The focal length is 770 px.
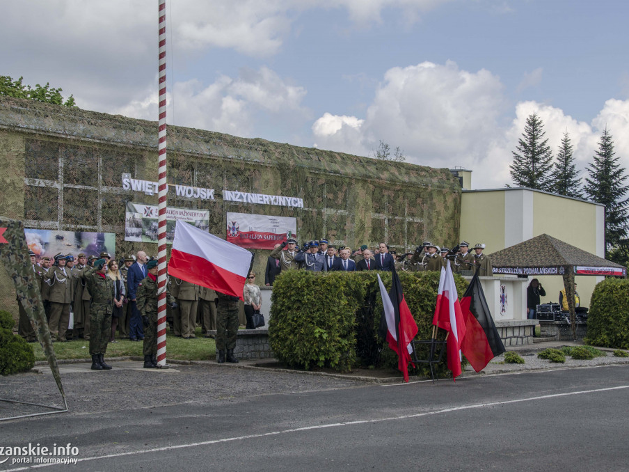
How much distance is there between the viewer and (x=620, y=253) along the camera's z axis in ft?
214

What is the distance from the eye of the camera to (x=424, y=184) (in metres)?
30.7

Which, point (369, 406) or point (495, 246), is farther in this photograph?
point (495, 246)

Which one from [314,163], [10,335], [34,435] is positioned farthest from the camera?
[314,163]

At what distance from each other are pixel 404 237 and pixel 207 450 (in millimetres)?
23048

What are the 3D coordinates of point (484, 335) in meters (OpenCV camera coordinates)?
(2.96, 1.72, 13.37)

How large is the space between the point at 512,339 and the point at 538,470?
14.0 metres

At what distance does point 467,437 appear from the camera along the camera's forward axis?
309 inches

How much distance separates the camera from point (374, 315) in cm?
1397

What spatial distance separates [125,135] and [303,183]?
6.72 m

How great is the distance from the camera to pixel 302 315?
44.1ft

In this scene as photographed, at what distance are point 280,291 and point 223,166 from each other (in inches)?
434

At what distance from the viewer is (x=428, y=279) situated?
1365cm

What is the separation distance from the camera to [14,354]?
1234 cm

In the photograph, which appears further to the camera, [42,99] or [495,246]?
[42,99]

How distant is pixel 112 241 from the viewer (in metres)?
21.1

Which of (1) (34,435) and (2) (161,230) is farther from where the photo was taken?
(2) (161,230)

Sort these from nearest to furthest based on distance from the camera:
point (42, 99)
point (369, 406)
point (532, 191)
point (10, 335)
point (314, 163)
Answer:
point (369, 406), point (10, 335), point (314, 163), point (532, 191), point (42, 99)

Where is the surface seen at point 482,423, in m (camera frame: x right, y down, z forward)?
(1.90, 2.12, 8.70)

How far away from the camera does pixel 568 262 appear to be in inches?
855

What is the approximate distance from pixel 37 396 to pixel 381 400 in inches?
183

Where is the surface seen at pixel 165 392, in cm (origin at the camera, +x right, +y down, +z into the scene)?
(-212, 223, 1087)

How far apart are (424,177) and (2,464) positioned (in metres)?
25.7
